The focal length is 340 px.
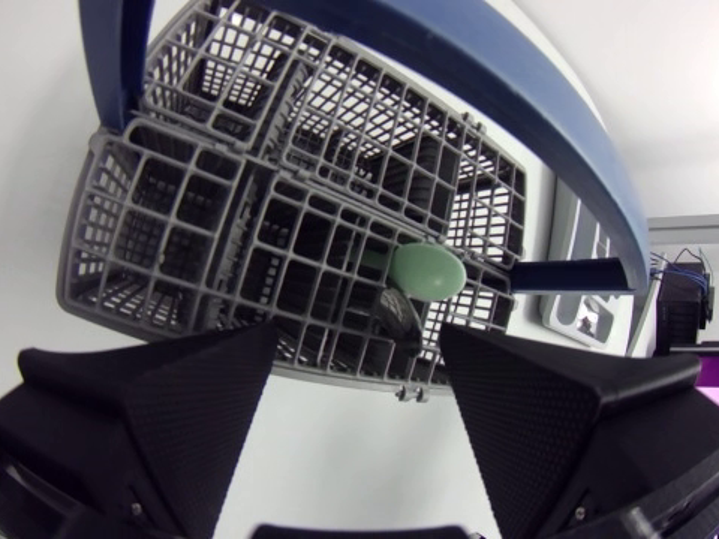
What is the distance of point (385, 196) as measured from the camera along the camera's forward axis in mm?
154

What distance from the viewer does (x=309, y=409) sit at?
25.9 centimetres

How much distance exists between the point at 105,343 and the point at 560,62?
2.617ft

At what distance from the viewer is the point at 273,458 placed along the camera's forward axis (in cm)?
24.4

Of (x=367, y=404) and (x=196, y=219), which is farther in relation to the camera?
(x=367, y=404)

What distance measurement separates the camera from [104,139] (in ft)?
0.28

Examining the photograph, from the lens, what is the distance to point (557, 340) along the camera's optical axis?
45.6 centimetres

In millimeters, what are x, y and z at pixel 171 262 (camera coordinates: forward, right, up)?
(206, -128, 3)

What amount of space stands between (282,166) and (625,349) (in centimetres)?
96.9

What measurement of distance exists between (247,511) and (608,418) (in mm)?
301

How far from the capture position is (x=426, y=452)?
325 millimetres

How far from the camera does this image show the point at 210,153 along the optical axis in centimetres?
11.5

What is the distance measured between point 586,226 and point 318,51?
1.578 ft

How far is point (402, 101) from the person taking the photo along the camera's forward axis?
0.481 ft

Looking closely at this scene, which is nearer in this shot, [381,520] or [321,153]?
[321,153]

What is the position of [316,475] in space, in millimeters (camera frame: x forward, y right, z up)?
(263, -38, -186)

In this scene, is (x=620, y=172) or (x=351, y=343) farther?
(x=351, y=343)

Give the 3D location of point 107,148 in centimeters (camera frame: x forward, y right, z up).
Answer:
(9.1, -9.1, 4.1)

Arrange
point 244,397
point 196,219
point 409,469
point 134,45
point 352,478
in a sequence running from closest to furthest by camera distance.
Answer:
point 134,45 → point 244,397 → point 196,219 → point 352,478 → point 409,469

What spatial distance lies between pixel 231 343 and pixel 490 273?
0.14m

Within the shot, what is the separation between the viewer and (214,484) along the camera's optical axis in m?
0.07

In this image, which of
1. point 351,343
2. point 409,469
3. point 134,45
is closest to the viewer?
point 134,45

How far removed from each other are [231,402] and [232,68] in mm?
118
